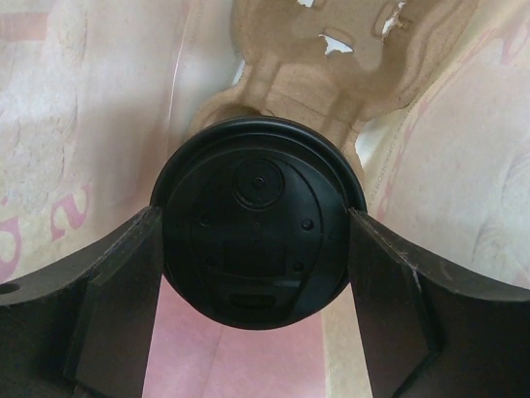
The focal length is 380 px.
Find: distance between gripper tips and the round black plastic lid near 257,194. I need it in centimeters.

Around 1.3 centimeters

